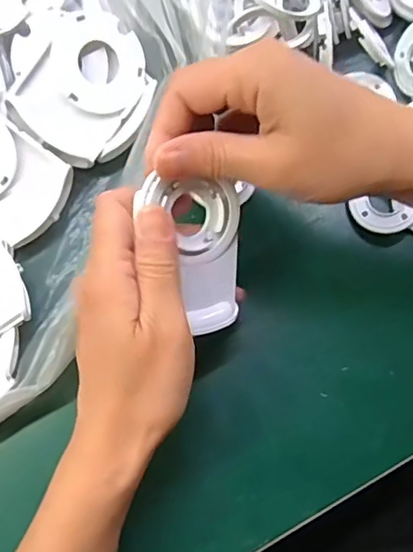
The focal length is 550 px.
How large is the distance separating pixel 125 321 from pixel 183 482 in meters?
0.13

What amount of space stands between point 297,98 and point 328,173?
0.03 m

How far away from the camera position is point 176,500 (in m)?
0.30

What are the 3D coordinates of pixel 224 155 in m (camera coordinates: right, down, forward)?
(0.008, -0.053, 0.252)

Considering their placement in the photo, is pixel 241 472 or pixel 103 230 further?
pixel 241 472

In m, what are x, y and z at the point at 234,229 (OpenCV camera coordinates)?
(0.014, -0.022, 0.281)

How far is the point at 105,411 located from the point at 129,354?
2.9 cm

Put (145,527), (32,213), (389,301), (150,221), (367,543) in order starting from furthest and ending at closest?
(367,543) → (389,301) → (32,213) → (145,527) → (150,221)

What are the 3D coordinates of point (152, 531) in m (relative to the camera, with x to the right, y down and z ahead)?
(-0.030, 0.145, 0.295)

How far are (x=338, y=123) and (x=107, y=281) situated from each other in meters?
0.12

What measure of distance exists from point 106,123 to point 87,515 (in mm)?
224

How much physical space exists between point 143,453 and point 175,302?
0.07 m

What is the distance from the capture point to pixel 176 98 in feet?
0.83

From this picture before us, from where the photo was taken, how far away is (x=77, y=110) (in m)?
0.33

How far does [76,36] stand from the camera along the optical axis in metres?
0.33

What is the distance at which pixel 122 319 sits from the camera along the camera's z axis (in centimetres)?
23.5

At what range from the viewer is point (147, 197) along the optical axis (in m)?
0.26

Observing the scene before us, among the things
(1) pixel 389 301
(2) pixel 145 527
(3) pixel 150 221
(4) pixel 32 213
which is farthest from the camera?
(1) pixel 389 301

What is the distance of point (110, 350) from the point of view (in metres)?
0.23

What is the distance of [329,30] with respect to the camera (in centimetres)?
34.7

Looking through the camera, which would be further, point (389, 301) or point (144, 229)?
point (389, 301)

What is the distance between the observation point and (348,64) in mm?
382

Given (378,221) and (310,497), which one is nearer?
(310,497)
